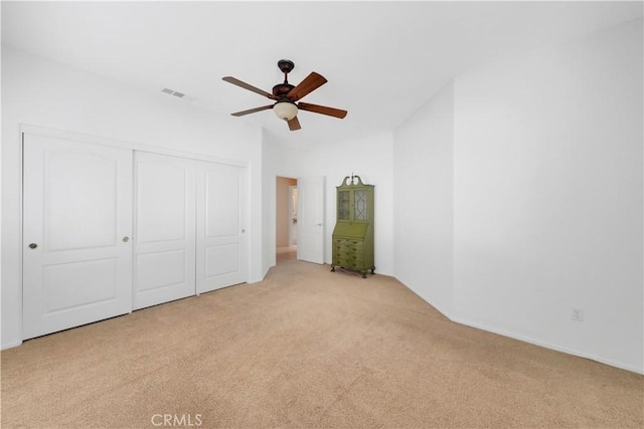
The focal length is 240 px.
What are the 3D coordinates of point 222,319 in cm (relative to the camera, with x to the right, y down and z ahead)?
(-114, 122, 274)

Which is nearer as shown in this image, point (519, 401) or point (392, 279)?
point (519, 401)

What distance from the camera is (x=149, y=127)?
2992 millimetres

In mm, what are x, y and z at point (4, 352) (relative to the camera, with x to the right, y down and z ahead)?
(-2780, 1207, 2086)

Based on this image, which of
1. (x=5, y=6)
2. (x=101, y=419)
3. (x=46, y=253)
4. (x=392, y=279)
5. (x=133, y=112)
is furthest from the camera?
(x=392, y=279)

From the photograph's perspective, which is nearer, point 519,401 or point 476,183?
point 519,401

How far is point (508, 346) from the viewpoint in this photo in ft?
7.34

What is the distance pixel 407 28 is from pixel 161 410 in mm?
3315

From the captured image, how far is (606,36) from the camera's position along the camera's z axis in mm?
2023

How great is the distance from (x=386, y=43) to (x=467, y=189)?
67.8 inches

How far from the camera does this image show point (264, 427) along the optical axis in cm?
139

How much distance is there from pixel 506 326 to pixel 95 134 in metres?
4.81

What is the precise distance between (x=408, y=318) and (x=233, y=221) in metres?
2.94

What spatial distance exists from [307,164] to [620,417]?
218 inches

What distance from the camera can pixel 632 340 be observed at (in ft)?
6.26

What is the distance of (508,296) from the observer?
2430mm

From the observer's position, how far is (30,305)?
2.29 metres

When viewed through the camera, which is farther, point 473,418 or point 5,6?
point 5,6

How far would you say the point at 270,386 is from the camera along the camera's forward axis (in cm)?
171

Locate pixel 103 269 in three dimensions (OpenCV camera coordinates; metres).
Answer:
(-2.49, 0.63, 2.71)

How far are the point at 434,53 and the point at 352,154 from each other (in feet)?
9.46

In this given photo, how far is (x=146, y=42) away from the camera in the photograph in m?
2.13

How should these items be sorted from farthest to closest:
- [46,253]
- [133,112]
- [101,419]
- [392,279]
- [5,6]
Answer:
[392,279] > [133,112] > [46,253] > [5,6] > [101,419]
